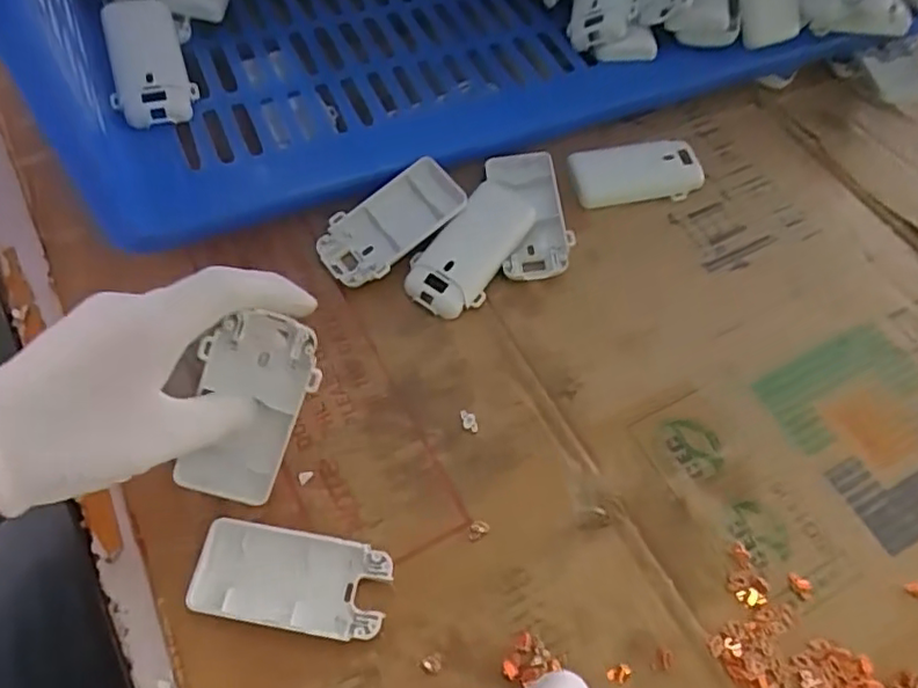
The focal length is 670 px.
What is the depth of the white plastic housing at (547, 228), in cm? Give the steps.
Edge pixels: (520, 154), (543, 279)
True span ≈ 8.6 cm
Span in pixels = sqrt((543 - 520)^2 + (279 - 154)^2) = 127 px
Distance = focal length * true span / span in pixels = 670 * 8.6 / 127 = 45.4 cm
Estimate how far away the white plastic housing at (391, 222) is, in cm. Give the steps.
Edge pixels: (329, 272), (447, 173)
True span ≈ 10.0 cm
Span in pixels = sqrt((447 - 329)^2 + (272 - 173)^2) = 154 px
Distance = focal length * true span / span in pixels = 670 * 10.0 / 154 = 43.5 cm
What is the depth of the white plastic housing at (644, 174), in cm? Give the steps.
Edge pixels: (572, 182), (702, 166)
True span ≈ 9.4 cm
Span in pixels = sqrt((702 - 572)^2 + (182 - 166)^2) = 131 px
Distance = focal length * true span / span in pixels = 670 * 9.4 / 131 = 48.1 cm
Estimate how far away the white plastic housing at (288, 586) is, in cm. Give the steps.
Edge pixels: (191, 577), (385, 616)
True span ≈ 9.9 cm
Span in pixels = sqrt((385 - 191)^2 + (616 - 577)^2) = 198 px
Distance = focal length * true span / span in pixels = 670 * 9.9 / 198 = 33.5 cm
